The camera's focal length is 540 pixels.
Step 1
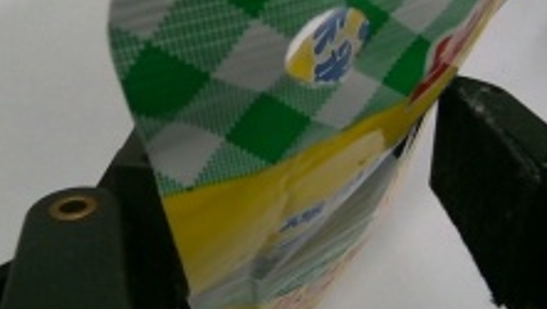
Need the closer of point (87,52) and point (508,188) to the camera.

Point (508,188)

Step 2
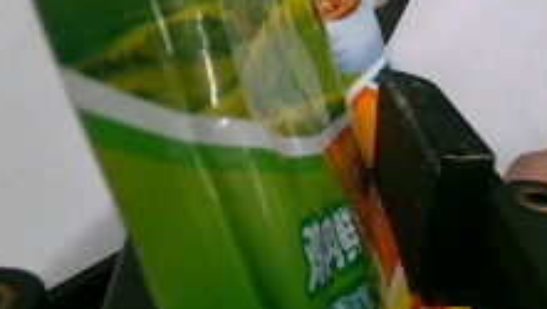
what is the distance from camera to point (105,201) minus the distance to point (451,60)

-9.9 centimeters

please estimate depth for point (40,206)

21.3 centimeters

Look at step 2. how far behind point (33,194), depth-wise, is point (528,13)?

14.9 centimeters

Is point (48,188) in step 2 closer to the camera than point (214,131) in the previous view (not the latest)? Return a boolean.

False

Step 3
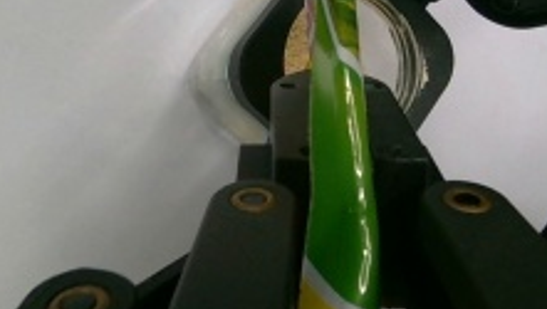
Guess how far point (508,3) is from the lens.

18.7 centimeters

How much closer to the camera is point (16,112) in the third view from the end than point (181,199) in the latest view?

3.5 centimeters

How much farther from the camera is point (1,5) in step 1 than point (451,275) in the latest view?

17.1 centimeters

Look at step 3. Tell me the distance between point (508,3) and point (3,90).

20.3 centimeters

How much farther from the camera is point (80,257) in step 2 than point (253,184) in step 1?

13.4 centimeters

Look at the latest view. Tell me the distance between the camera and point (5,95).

22.6 centimeters

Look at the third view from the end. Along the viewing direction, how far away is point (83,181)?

22.0 centimeters

